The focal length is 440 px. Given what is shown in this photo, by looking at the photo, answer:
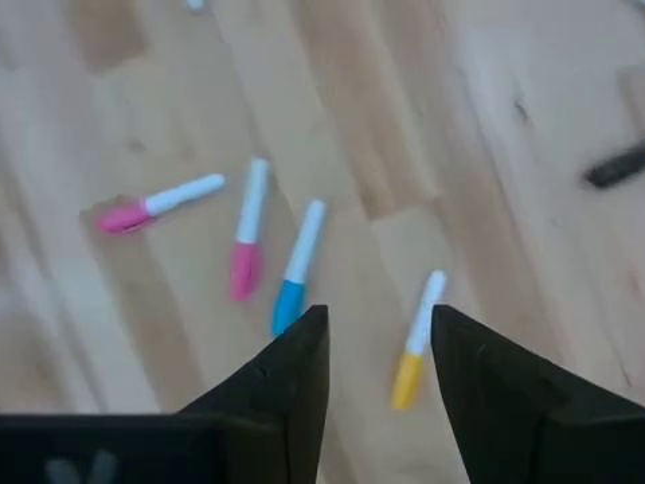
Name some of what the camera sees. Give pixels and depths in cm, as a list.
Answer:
- yellow-capped marker [415, 342]: 25.8 cm

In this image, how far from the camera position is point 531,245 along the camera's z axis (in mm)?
242

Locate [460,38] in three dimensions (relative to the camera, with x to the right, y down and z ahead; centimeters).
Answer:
(7.6, -11.3, 23.7)

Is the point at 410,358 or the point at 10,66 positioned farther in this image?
the point at 10,66

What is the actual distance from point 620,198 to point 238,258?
0.22 m

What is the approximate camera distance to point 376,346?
10.36 inches

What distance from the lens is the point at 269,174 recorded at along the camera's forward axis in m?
0.26

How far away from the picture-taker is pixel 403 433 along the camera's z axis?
0.27m

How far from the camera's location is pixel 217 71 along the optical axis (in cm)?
26.2

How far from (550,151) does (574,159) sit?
14mm

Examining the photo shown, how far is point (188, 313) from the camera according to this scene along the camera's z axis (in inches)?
11.06

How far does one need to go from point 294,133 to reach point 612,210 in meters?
0.18

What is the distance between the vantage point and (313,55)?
0.25m

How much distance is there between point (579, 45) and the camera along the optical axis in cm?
22.7

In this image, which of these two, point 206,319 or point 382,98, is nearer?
point 382,98

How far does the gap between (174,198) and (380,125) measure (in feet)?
0.43

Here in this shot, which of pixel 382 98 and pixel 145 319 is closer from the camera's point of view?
pixel 382 98

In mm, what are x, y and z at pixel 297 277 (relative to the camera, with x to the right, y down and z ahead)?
(-15, 21, 262)
